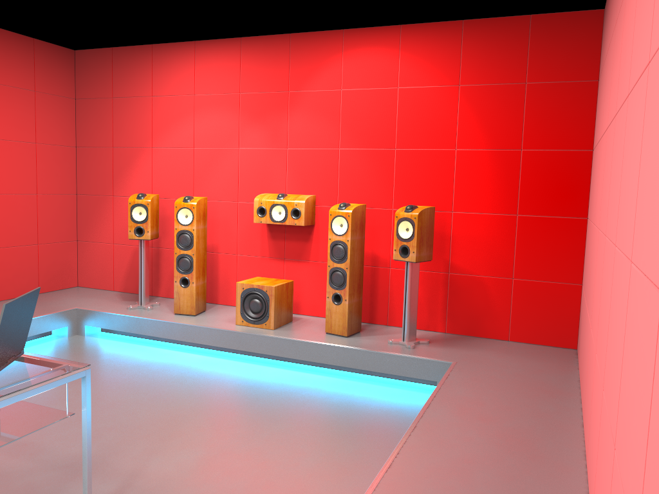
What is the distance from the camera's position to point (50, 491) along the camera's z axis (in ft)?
8.50

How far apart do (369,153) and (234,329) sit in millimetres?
1845

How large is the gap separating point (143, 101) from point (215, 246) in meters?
1.63

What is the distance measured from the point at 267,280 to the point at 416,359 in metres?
1.50

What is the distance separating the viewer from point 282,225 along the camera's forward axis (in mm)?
5201

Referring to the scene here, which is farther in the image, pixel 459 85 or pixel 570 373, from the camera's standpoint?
pixel 459 85

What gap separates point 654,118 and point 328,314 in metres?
3.45

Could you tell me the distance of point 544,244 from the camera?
436 centimetres

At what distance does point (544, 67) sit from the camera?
168 inches

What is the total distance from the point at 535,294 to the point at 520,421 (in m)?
1.69

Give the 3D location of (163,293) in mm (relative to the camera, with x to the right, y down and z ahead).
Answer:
(-1685, 473, 5780)

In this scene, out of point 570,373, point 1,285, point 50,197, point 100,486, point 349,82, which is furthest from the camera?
point 50,197

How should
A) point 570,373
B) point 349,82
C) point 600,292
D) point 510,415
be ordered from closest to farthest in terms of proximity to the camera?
point 600,292 → point 510,415 → point 570,373 → point 349,82

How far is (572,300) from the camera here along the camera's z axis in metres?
4.32

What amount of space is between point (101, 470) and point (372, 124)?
3.27 metres

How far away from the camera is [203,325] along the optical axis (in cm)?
471

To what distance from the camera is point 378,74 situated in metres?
4.75

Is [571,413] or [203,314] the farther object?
[203,314]

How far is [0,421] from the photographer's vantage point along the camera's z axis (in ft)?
7.19

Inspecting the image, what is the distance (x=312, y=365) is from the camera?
454cm

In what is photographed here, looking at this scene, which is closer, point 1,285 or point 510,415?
point 510,415

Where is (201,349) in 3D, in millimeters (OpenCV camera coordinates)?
(-1092, 878, 4881)

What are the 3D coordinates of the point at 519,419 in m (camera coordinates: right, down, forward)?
(0.99, 0.90, 2.96)
